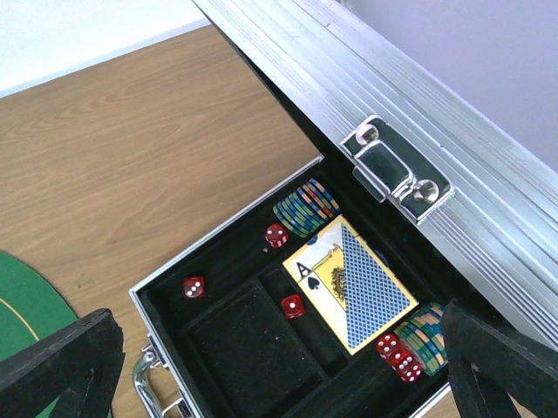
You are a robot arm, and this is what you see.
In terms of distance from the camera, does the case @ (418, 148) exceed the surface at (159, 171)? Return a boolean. false
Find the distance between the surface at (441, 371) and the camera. 25.0 cm or so.
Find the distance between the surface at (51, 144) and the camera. The depth is 38.2 cm.
